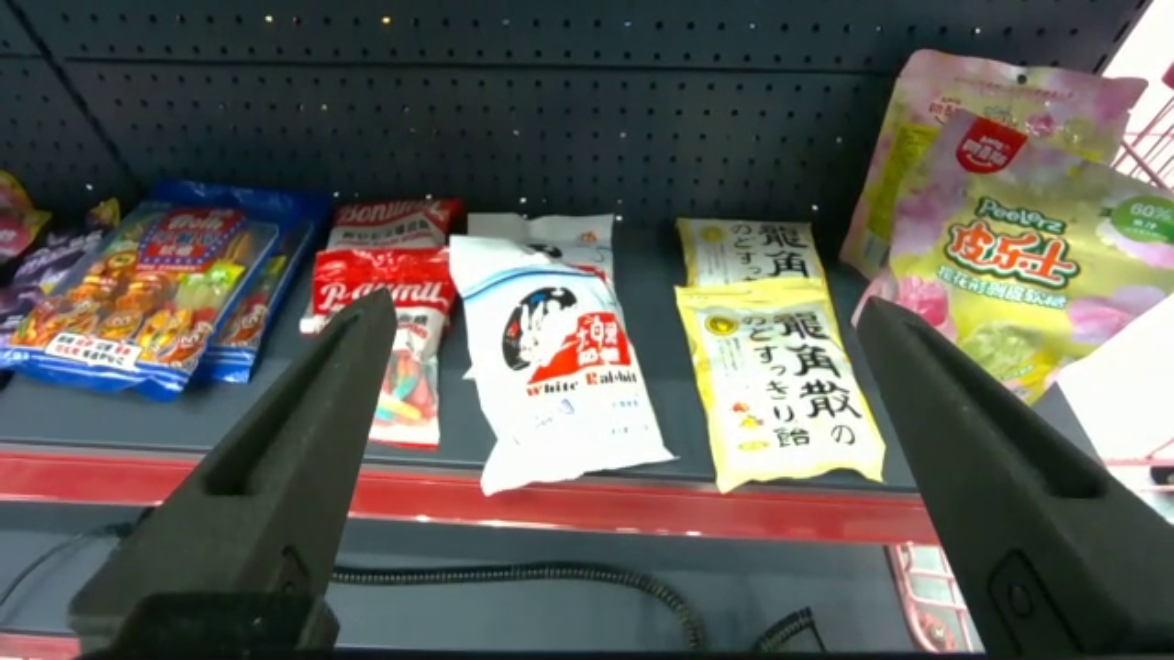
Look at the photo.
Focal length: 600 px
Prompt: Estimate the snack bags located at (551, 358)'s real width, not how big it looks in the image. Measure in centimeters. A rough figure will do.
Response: Around 11 centimeters across.

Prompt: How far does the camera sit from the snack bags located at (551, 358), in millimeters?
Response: Maybe 417 millimeters.

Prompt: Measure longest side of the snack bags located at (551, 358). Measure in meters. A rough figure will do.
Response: Maybe 0.17 meters.

